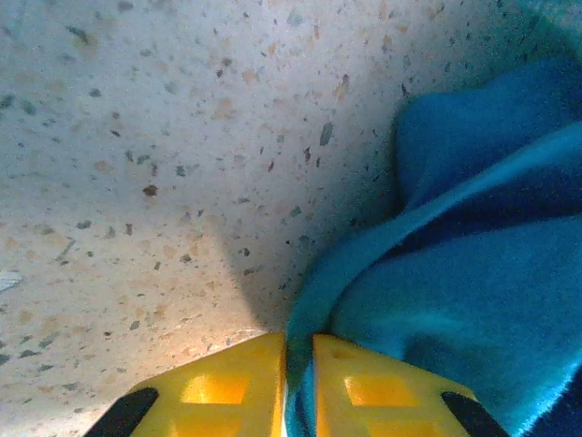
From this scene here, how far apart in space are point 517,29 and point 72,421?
0.518 feet

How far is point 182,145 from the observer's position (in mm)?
67

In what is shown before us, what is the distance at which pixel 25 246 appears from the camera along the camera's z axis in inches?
2.35

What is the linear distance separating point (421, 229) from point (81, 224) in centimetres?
7.7

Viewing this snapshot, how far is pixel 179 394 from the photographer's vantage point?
6.2 centimetres

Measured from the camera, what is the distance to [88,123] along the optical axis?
2.27 inches

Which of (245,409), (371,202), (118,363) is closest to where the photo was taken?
(245,409)

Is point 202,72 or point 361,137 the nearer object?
point 202,72

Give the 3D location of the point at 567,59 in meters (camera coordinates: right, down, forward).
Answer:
(0.083, -0.048, 0.108)

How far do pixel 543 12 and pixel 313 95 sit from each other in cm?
9.0

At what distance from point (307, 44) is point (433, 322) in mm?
65

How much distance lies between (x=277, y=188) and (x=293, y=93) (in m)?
0.02

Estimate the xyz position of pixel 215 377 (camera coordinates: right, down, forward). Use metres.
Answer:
(-0.015, 0.031, 0.070)

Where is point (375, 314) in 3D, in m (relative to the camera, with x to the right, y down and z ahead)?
(0.020, 0.023, 0.086)

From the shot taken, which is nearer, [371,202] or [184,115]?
[184,115]

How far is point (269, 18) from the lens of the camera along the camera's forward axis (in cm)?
6.7

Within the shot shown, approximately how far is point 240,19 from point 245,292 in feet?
0.20

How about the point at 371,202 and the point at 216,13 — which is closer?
the point at 216,13

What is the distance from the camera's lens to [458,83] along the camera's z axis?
0.10 meters

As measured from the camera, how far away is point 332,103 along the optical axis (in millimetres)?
82

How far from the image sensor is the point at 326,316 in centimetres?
9.3

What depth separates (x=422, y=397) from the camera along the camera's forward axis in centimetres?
6.1

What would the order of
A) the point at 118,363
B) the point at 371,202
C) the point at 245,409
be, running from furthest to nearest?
the point at 371,202, the point at 118,363, the point at 245,409
